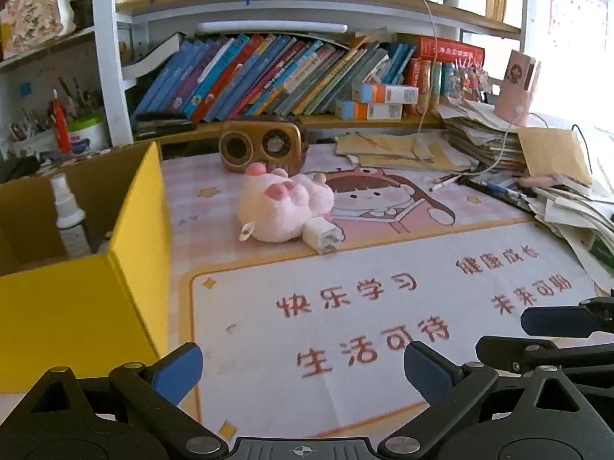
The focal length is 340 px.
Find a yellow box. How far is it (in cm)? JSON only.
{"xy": [21, 310], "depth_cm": 15.7}
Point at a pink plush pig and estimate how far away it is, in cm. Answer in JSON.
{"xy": [276, 203], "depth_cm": 32.0}
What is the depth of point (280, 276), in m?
0.329
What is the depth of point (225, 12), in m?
0.592
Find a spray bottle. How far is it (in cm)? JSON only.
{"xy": [72, 228], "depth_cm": 27.7}
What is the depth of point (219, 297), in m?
0.305
